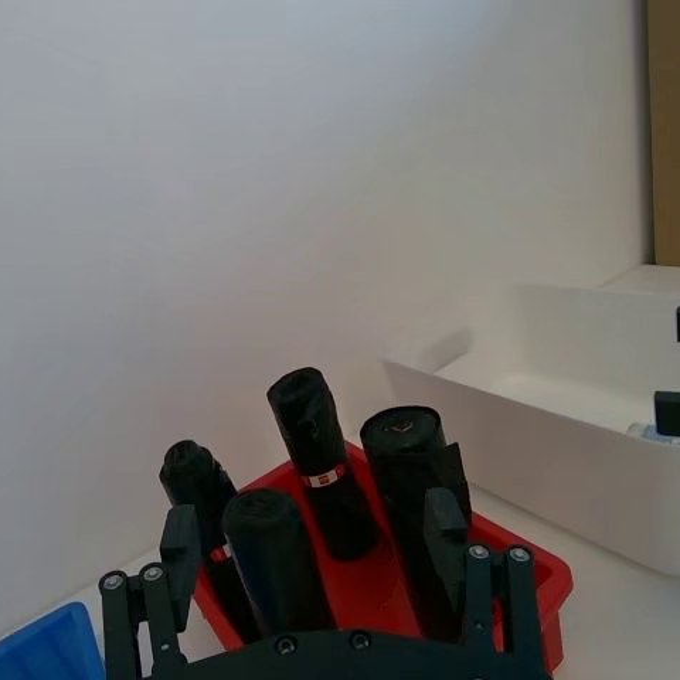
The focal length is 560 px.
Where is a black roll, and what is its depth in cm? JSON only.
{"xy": [301, 397], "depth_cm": 39.1}
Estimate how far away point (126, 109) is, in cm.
45.9
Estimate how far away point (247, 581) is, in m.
0.282
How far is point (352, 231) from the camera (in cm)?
58.8
